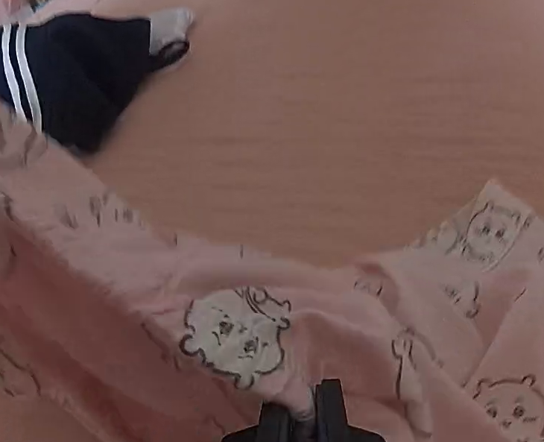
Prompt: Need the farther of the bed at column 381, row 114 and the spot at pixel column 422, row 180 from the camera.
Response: bed at column 381, row 114

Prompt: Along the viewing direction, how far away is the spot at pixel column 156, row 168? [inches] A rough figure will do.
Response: 14

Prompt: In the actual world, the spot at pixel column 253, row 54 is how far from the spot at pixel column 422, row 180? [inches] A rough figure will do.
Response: 10

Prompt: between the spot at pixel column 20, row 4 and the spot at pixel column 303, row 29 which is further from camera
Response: spot at pixel column 20, row 4

